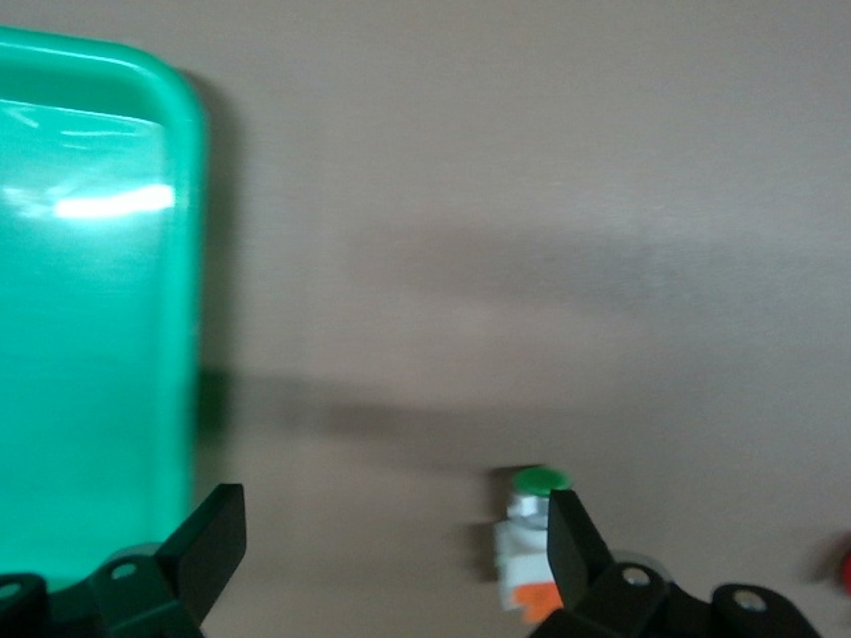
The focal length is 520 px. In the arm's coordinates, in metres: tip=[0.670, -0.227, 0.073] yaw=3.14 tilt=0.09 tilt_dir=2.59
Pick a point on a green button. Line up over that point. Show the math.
Green button: at (536, 481)
Spot straight below the gripper: (395, 437)
Gap right in the image: about 0.064 m
Gap up in the image: about -0.020 m
Image right, in the arm's axes = (cos(yaw), sin(yaw)) = (cos(3.14), sin(3.14)) = (-1.000, 0.002)
Image up, in the arm's axes = (-sin(yaw), cos(yaw)) = (-0.002, -1.000)
Move = gap right * image right + gap up * image up = 0.064 * (-1.000, 0.002) + (-0.020) * (-0.002, -1.000) = (-0.064, 0.020) m
Target = tip + move = (0.670, -0.227) + (-0.064, 0.020) = (0.606, -0.207) m
Distance to move = sqrt((-0.064)^2 + 0.020^2) = 0.067 m
Lined up before the move (within 0.02 m)? 0.067 >= 0.02, so no
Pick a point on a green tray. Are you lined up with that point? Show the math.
Green tray: at (101, 125)
Spot straight below the gripper: (395, 437)
Gap right in the image: about -0.113 m
Gap up in the image: about 0.138 m
Image right, in the arm's axes = (cos(yaw), sin(yaw)) = (cos(3.14), sin(3.14)) = (-1.000, 0.002)
Image up, in the arm's axes = (-sin(yaw), cos(yaw)) = (-0.002, -1.000)
Move = gap right * image right + gap up * image up = -0.113 * (-1.000, 0.002) + 0.138 * (-0.002, -1.000) = (0.113, -0.138) m
Target = tip + move = (0.670, -0.227) + (0.113, -0.138) = (0.783, -0.365) m
Distance to move = sqrt(0.113^2 + (-0.138)^2) = 0.178 m
Lined up (within 0.02 m)? 0.178 >= 0.02, so no
